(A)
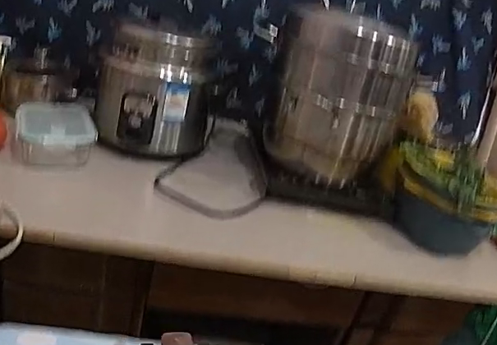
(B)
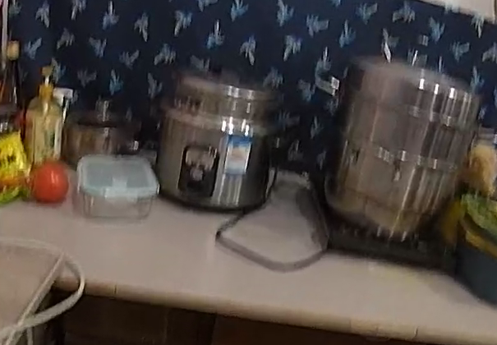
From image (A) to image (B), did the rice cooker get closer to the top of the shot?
No.
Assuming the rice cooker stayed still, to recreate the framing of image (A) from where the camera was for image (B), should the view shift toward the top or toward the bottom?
Toward the bottom.
